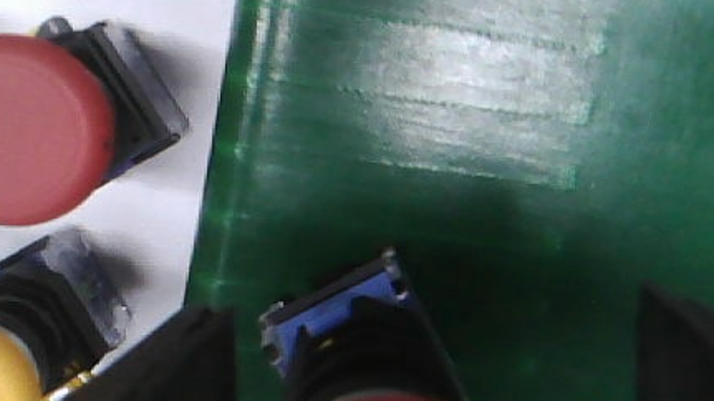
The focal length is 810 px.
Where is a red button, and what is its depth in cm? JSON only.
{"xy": [10, 118], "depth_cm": 16.1}
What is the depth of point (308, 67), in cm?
16.9
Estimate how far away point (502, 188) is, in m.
0.178
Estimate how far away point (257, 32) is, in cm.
16.9
